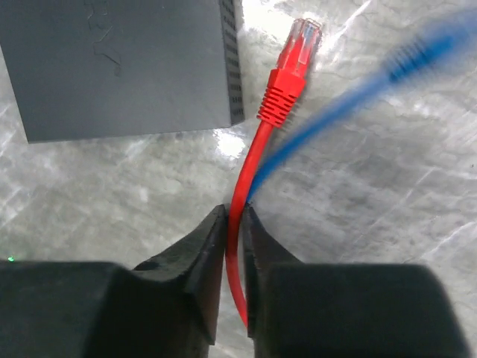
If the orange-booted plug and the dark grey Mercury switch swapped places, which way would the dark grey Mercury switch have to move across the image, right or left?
Right
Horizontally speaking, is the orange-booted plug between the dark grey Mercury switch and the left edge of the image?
No
